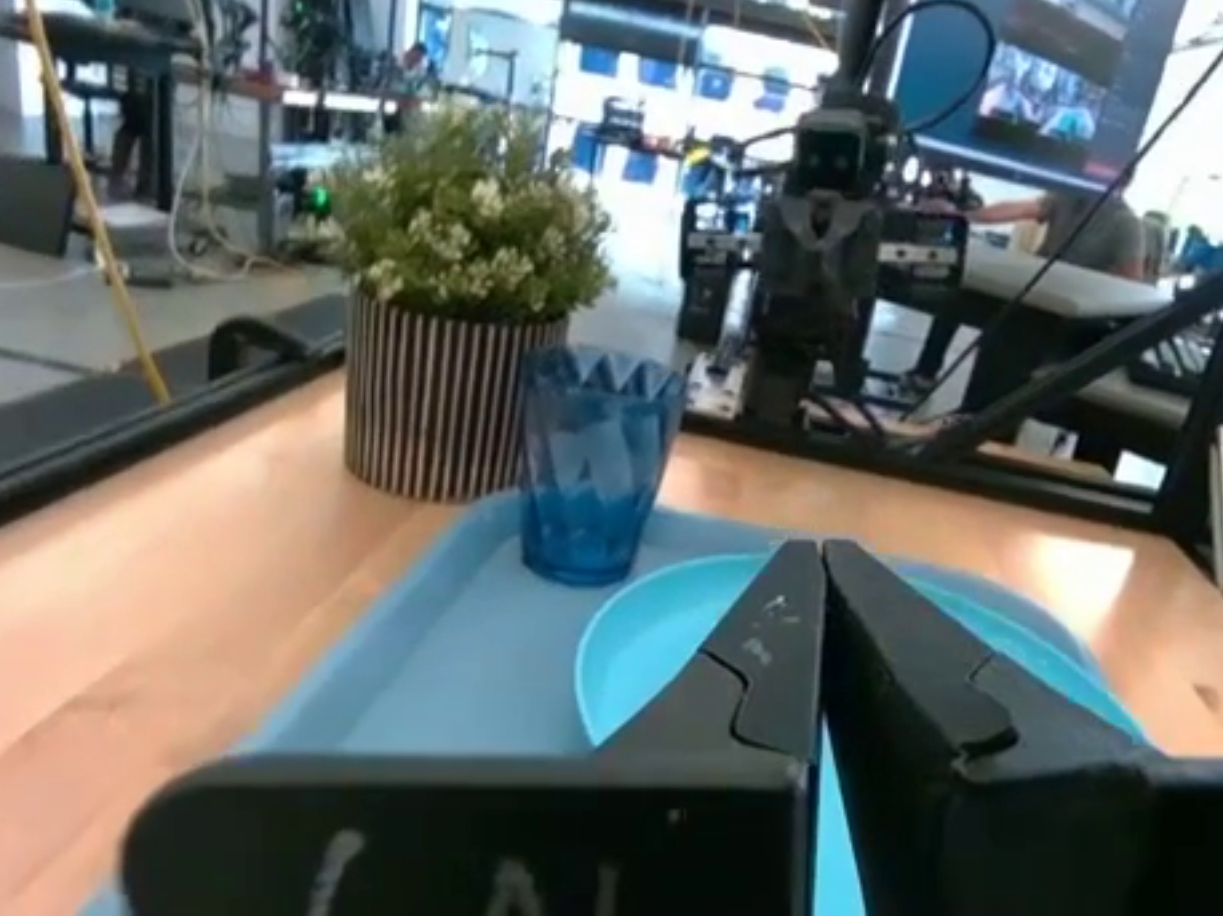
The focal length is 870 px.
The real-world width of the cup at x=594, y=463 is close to 7.3 centimetres.
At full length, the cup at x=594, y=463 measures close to 13.2 centimetres.
